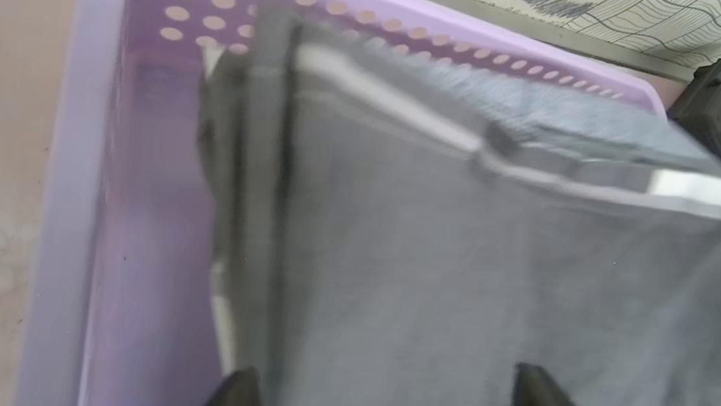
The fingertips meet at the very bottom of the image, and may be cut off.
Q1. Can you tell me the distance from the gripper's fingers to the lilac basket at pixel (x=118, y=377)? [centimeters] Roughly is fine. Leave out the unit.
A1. 12

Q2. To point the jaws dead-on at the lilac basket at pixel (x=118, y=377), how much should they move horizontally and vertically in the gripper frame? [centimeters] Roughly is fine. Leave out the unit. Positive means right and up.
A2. -10, -6

